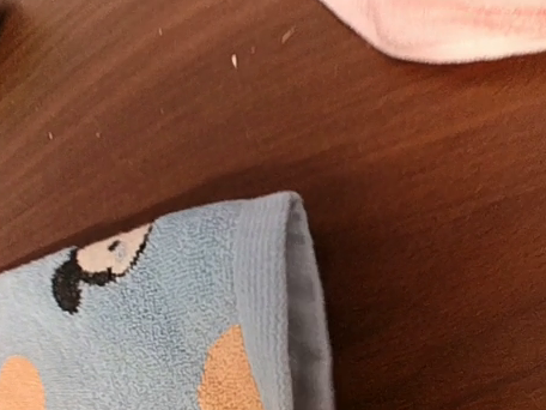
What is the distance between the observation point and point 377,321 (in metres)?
0.114

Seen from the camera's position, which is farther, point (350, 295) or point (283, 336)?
point (350, 295)

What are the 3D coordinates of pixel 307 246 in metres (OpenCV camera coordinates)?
(0.010, 0.012, 0.115)

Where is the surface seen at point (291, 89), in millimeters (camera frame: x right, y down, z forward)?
(7, -42, 143)

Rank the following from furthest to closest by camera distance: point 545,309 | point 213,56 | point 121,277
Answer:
point 213,56 → point 121,277 → point 545,309

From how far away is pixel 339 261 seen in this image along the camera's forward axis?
0.403 ft

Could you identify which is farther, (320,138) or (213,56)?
(213,56)

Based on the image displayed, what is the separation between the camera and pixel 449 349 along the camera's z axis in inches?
4.13

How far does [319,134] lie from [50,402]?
0.147 metres

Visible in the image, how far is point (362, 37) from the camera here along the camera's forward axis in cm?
13.9

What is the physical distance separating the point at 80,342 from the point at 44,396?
0.116ft

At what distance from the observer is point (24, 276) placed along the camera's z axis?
0.151 meters

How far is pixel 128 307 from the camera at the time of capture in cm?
12.6

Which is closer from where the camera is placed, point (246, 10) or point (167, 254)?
point (167, 254)

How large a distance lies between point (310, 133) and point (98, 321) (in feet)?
0.325

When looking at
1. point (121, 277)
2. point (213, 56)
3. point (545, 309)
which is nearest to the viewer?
point (545, 309)

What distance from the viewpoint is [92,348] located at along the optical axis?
130mm

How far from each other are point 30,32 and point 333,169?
0.776ft

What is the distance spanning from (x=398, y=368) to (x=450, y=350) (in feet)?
0.054

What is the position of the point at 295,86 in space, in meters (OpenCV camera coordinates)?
(0.008, -0.043, 0.143)

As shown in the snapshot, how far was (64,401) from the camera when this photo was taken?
0.131m

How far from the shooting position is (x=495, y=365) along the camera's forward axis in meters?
0.099

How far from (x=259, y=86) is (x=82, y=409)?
5.44 inches
